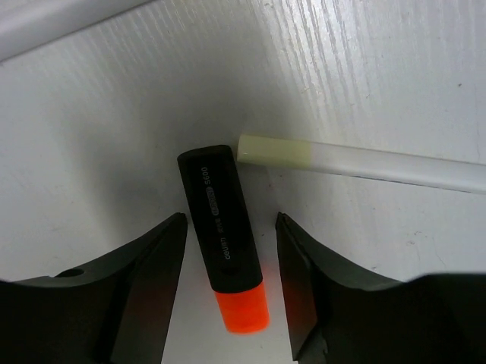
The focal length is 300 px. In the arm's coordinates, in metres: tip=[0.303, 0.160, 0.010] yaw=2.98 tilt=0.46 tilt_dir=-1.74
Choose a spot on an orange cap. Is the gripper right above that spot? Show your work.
Orange cap: at (244, 310)
Going straight down, the gripper lands at: (230, 219)
Gap right in the image ≈ 0.007 m
Gap up in the image ≈ -0.048 m
Image right, in the arm's axes = (cos(yaw), sin(yaw)) = (cos(2.98), sin(2.98)) = (-0.987, 0.161)
Image up, in the arm's axes = (-sin(yaw), cos(yaw)) = (-0.161, -0.987)
Move = gap right × image right + gap up × image up = 0.007 × (-0.987, 0.161) + (-0.048) × (-0.161, -0.987) = (0.001, 0.049) m
Goal = tip + move = (0.303, 0.160) + (0.001, 0.049) = (0.304, 0.209) m
Distance to move = √(0.001² + 0.049²) = 0.049 m
Lined up (within 0.02 m)? 0.049 ≥ 0.02, so no
